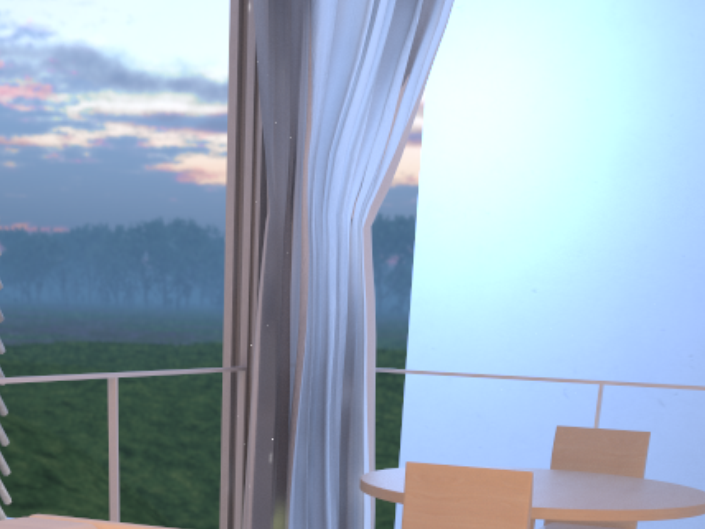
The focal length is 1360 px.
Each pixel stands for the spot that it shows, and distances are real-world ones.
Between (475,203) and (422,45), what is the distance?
254 inches

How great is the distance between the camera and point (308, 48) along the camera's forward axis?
10.7ft

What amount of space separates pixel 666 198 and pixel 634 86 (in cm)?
63

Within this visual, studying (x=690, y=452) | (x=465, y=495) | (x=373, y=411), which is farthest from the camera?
(x=690, y=452)

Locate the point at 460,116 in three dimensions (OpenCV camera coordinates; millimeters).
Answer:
(649, -803, 9664)

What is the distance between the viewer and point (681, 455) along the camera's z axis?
902cm

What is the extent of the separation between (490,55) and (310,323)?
6.58 meters

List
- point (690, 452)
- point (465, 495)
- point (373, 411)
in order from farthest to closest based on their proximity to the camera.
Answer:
point (690, 452) > point (373, 411) > point (465, 495)

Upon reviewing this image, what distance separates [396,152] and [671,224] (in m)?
6.24

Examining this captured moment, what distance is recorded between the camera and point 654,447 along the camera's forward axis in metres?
9.08

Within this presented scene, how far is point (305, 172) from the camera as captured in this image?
10.7ft

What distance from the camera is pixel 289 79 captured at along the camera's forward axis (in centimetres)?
317

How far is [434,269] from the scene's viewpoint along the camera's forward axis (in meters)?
9.67

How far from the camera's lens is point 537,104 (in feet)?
31.1

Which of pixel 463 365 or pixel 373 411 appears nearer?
pixel 373 411

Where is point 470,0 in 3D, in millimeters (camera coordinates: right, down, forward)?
(680, -1396, 9681)

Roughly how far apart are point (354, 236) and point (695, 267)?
20.5ft

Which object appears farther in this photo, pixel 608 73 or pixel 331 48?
pixel 608 73

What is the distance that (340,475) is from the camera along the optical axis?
315 centimetres

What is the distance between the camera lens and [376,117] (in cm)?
319

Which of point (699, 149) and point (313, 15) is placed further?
point (699, 149)

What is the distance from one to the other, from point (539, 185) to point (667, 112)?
0.81 metres

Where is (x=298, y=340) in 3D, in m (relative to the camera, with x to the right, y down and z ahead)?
(-0.11, 0.15, 3.22)
